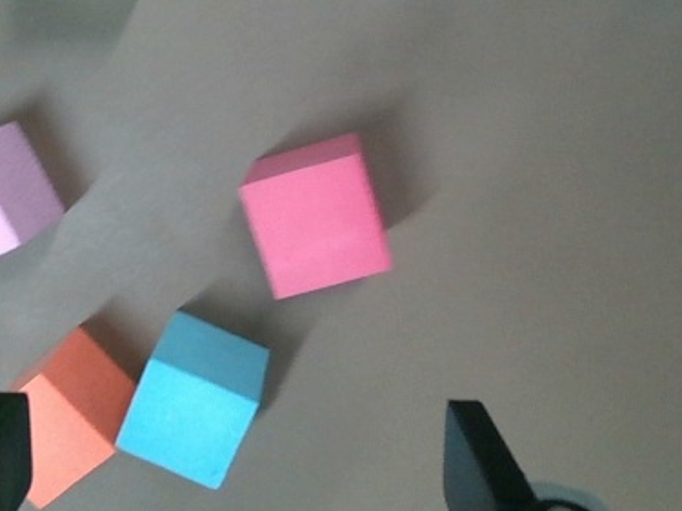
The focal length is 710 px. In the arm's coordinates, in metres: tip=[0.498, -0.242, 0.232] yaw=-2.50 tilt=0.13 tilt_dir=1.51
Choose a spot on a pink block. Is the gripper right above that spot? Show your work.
Pink block: at (308, 197)
Spot straight below the gripper: (294, 228)
Offset right in the picture ≈ 0.007 m
Offset up in the picture ≈ 0.016 m
Picture right, in the arm's axes = (cos(yaw), sin(yaw)) = (cos(-2.50), sin(-2.50)) = (-0.801, -0.598)
Picture up, in the arm's axes = (-sin(yaw), cos(yaw)) = (0.598, -0.801)
Move = offset right * picture right + offset up * picture up = 0.007 * (-0.801, -0.598) + 0.016 * (0.598, -0.801) = (0.004, -0.017) m
New position = tip + move = (0.498, -0.242) + (0.004, -0.017) = (0.502, -0.259) m
Distance to move = sqrt(0.004^2 + (-0.017)^2) = 0.017 m
Lined up (within 0.02 m)? 0.017 < 0.02, so yes
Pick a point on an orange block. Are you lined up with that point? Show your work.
Orange block: at (79, 390)
Spot straight below the gripper: (294, 228)
Offset right in the picture ≈ -0.123 m
Offset up in the picture ≈ -0.100 m
Picture right, in the arm's axes = (cos(yaw), sin(yaw)) = (cos(-2.50), sin(-2.50)) = (-0.801, -0.598)
Picture up, in the arm's axes = (-sin(yaw), cos(yaw)) = (0.598, -0.801)
Move = offset right * picture right + offset up * picture up = -0.123 * (-0.801, -0.598) + (-0.100) * (0.598, -0.801) = (0.039, 0.154) m
New position = tip + move = (0.498, -0.242) + (0.039, 0.154) = (0.537, -0.088) m
Distance to move = sqrt(0.039^2 + 0.154^2) = 0.159 m
Lined up (within 0.02 m)? 0.159 >= 0.02, so no
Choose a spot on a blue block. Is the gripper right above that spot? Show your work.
Blue block: at (199, 390)
Spot straight below the gripper: (294, 228)
Offset right in the picture ≈ -0.051 m
Offset up in the picture ≈ -0.087 m
Picture right, in the arm's axes = (cos(yaw), sin(yaw)) = (cos(-2.50), sin(-2.50)) = (-0.801, -0.598)
Picture up, in the arm's axes = (-sin(yaw), cos(yaw)) = (0.598, -0.801)
Move = offset right * picture right + offset up * picture up = -0.051 * (-0.801, -0.598) + (-0.087) * (0.598, -0.801) = (-0.011, 0.100) m
New position = tip + move = (0.498, -0.242) + (-0.011, 0.100) = (0.487, -0.142) m
Distance to move = sqrt((-0.011)^2 + 0.100^2) = 0.101 m
Lined up (within 0.02 m)? 0.101 >= 0.02, so no
